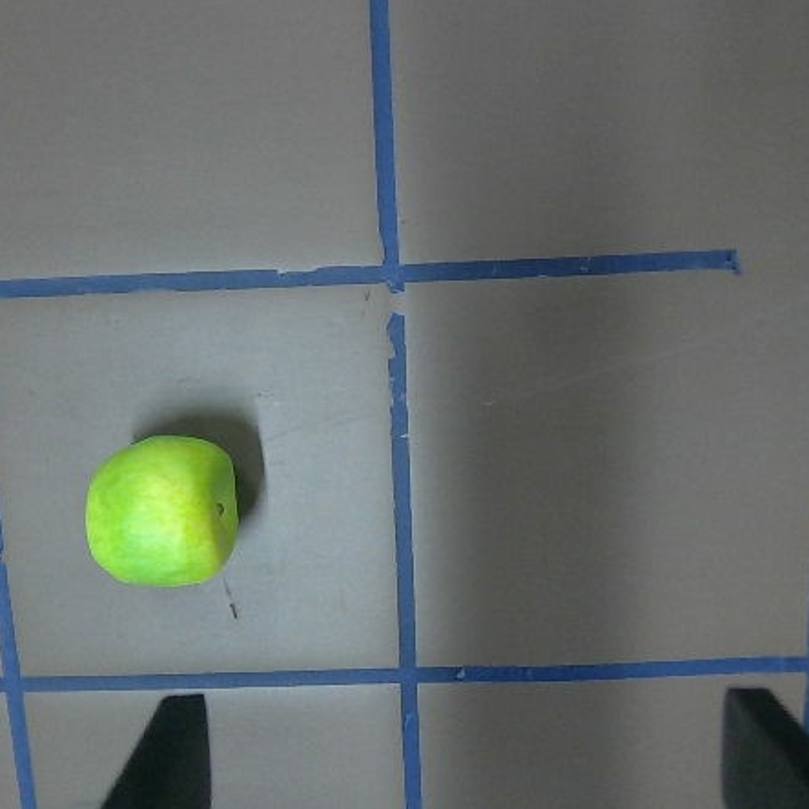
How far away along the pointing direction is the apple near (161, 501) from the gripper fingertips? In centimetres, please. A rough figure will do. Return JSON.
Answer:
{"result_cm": 25}
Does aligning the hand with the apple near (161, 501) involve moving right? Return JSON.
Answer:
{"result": false}
